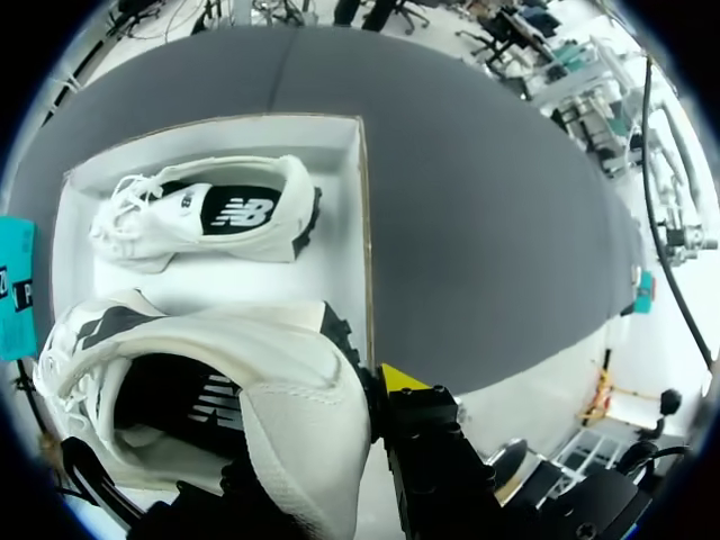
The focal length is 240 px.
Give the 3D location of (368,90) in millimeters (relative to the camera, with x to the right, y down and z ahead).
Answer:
(13, -286, 285)

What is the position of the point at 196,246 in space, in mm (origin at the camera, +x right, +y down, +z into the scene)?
(-133, -24, 159)

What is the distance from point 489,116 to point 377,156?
1.015ft

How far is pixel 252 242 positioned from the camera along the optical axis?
17.6cm

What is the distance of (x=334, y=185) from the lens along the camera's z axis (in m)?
0.262

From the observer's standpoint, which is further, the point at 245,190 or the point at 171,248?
the point at 245,190

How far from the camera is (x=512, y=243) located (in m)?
0.349

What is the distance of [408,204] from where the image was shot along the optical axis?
0.295 meters

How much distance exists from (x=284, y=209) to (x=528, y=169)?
1.658 feet

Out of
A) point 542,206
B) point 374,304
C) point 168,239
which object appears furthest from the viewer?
point 542,206

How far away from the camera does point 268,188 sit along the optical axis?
210mm

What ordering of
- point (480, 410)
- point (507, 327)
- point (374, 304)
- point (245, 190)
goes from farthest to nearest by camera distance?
point (480, 410) → point (507, 327) → point (374, 304) → point (245, 190)

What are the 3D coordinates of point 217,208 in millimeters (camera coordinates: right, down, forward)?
(-137, -65, 194)

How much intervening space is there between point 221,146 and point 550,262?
0.589 m

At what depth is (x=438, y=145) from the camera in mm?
313

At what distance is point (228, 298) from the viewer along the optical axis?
23.0 centimetres

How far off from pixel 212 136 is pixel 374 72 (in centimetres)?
29.7

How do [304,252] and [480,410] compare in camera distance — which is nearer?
[304,252]

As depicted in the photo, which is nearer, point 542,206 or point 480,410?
point 542,206

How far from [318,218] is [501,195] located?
1.034 ft

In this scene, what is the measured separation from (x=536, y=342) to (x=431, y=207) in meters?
0.354

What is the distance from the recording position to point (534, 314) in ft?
1.210

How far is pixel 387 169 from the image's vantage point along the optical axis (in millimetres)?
289
